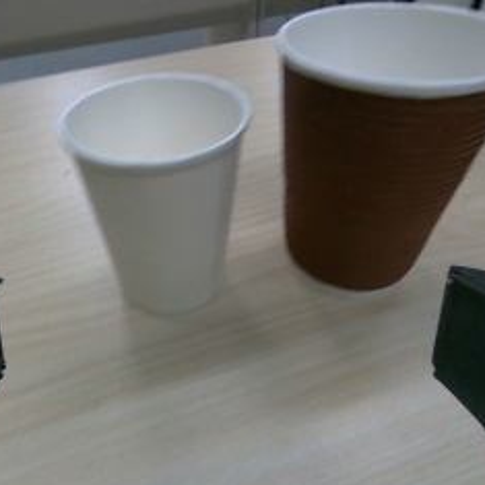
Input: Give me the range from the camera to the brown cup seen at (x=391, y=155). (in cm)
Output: 15.9 centimetres.
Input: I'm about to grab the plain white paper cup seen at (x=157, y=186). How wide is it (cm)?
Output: 6.2 centimetres.
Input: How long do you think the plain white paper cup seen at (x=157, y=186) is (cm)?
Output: 10.4 centimetres.
